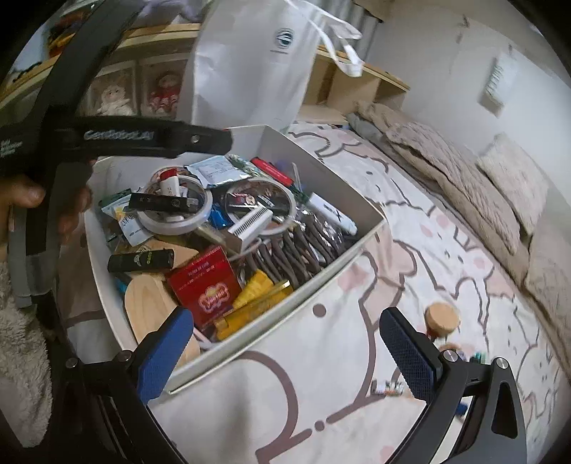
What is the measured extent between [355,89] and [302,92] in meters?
0.576

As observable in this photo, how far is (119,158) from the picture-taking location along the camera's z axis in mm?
202

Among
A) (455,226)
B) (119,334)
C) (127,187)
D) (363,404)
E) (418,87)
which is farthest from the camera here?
(418,87)

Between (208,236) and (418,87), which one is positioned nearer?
(208,236)

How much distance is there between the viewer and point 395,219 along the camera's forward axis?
0.472 metres

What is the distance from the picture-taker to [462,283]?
38.0cm

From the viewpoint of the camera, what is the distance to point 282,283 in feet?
0.635

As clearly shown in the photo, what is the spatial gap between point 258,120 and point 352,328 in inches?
15.73

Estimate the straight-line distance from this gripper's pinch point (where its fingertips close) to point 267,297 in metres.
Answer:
0.060

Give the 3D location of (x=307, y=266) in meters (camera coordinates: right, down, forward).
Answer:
(0.021, 0.022, 0.224)

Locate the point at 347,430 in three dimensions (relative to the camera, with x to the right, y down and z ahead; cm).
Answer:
(6.8, 21.1, 17.9)

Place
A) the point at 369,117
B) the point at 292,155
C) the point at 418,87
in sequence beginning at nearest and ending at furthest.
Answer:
the point at 292,155, the point at 369,117, the point at 418,87

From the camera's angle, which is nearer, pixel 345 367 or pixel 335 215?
pixel 345 367

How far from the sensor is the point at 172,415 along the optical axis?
0.501ft

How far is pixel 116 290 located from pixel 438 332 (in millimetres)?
441

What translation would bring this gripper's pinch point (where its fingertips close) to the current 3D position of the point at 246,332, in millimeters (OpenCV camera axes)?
(-30, 24, 14)

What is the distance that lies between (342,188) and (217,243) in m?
0.188

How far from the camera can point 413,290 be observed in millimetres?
344

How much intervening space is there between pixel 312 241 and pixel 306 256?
0.019 meters

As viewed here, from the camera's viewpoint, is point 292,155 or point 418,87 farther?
point 418,87

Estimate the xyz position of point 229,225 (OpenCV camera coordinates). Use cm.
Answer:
(-6.7, -2.4, 24.7)

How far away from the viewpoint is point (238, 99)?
0.314 m

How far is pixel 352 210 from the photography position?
0.300m

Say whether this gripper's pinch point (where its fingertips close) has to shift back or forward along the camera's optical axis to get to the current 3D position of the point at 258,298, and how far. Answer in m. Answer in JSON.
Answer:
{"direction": "forward", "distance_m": 0.054}

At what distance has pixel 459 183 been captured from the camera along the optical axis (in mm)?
569

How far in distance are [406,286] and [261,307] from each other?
0.288m

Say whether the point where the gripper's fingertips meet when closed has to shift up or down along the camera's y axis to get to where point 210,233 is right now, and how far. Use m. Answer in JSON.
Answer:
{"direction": "up", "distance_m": 0.049}
